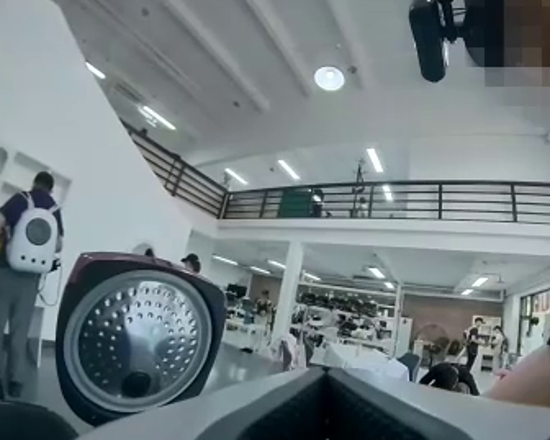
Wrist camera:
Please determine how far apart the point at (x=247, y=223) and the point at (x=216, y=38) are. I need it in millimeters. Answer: 4453
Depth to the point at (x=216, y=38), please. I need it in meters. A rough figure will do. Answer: 5.31
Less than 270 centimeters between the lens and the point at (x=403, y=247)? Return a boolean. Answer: False
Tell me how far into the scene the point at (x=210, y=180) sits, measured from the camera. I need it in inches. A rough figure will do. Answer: 260
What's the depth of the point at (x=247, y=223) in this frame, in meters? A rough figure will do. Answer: 5.80
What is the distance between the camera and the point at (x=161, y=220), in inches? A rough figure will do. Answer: 146
